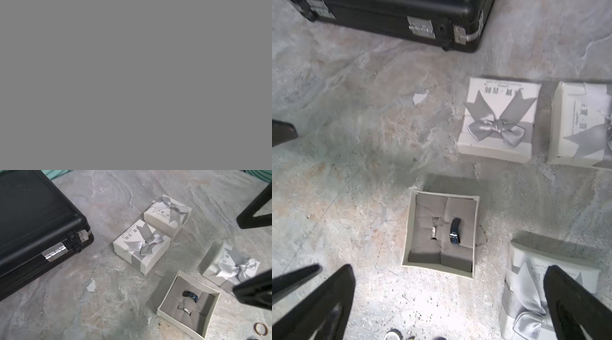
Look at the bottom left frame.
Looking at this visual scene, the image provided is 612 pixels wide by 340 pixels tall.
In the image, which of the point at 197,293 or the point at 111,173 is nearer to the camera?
the point at 197,293

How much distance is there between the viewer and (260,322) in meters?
0.18

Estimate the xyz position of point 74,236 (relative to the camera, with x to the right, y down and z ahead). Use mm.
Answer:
(-100, -27, 240)

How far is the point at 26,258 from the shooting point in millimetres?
211

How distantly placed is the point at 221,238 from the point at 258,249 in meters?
0.08

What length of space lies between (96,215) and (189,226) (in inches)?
8.61

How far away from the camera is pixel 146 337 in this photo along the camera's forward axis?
0.19 metres

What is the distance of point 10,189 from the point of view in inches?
10.93

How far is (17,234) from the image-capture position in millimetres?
221

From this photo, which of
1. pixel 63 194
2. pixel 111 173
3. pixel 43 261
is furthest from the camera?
pixel 111 173

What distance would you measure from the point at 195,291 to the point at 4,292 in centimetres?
30.0

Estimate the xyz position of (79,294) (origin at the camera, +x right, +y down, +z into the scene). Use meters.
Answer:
(-0.092, 0.064, 0.231)

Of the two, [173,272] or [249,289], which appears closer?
[249,289]

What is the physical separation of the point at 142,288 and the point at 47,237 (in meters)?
0.16

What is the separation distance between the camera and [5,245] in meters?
0.21

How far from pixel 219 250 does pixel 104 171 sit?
0.39 metres

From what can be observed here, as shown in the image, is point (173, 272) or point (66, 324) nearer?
point (66, 324)

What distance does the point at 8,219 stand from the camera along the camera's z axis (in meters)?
0.24

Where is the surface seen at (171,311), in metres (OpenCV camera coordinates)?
(0.056, 0.082, 0.192)

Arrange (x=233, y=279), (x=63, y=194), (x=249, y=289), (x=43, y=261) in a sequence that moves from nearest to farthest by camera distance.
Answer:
(x=249, y=289), (x=233, y=279), (x=43, y=261), (x=63, y=194)

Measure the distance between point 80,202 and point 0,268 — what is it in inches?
8.47

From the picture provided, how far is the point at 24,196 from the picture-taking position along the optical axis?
267 millimetres

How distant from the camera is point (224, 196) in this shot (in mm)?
361
